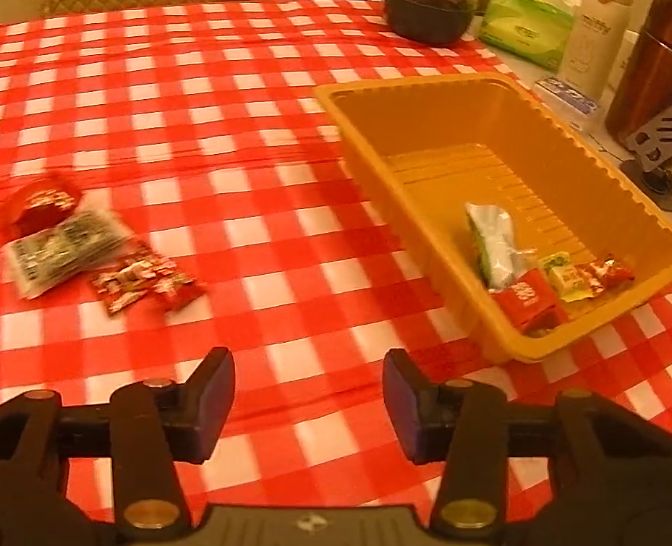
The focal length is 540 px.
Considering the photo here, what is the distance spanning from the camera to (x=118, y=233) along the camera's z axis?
1.115 ft

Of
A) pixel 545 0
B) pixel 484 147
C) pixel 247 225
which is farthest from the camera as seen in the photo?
pixel 545 0

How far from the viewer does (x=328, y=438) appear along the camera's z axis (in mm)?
285

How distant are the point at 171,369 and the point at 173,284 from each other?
0.054m

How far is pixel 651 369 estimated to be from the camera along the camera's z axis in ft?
1.139

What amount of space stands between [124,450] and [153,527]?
0.066 feet

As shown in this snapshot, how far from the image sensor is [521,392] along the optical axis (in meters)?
0.321

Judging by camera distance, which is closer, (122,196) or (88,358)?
(88,358)

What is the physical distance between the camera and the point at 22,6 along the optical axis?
1163mm

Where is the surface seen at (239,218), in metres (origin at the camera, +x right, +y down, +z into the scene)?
(-0.071, -0.039, 0.389)

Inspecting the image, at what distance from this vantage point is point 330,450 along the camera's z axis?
0.922 ft

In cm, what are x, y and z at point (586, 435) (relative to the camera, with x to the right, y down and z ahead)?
(4.1, 2.7, 8.0)

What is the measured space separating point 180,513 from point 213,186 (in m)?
0.367

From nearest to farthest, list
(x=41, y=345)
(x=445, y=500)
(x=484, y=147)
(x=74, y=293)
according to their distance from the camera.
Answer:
1. (x=445, y=500)
2. (x=41, y=345)
3. (x=74, y=293)
4. (x=484, y=147)

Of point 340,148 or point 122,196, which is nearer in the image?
point 122,196

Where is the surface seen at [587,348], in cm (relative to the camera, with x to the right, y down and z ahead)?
(17.8, 5.6, 35.2)

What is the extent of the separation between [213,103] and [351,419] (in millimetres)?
337

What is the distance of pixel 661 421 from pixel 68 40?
2.331 ft

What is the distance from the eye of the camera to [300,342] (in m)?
0.326

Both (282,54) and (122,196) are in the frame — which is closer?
(122,196)

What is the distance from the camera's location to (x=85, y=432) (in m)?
0.088

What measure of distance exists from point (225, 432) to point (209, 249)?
5.42 inches

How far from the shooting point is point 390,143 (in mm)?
459
